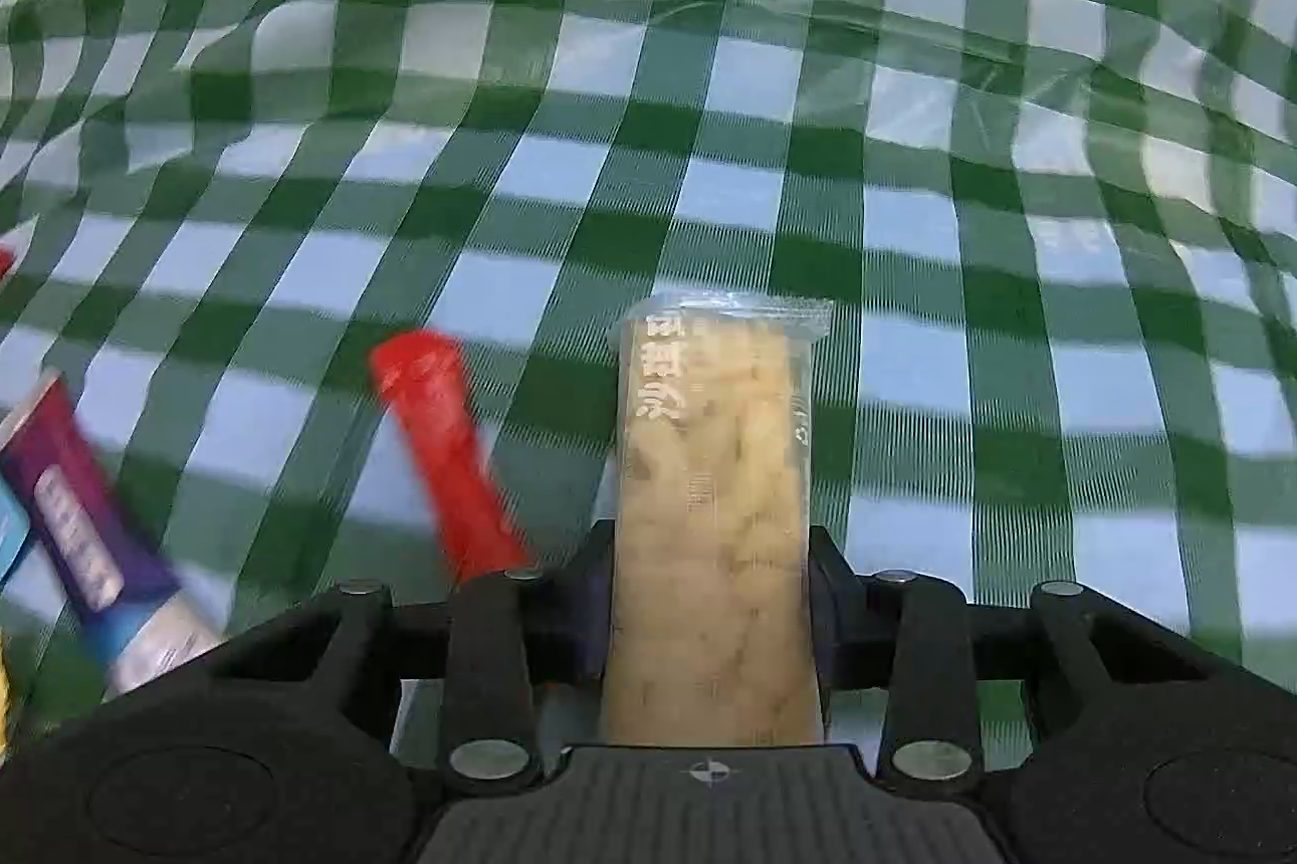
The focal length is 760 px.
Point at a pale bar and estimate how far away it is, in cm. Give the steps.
Location: (715, 497)
Opposite edges: (614, 518), (809, 521)
Span in the image = √((809 − 614)² + (521 − 518)²) = 195 px
Real span ≈ 3.4 cm
Depth = focal length × real span / span in the image = 760 × 3.4 / 195 = 13.3 cm
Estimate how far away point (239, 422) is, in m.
0.171
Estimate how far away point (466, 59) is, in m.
0.249
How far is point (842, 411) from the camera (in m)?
0.187
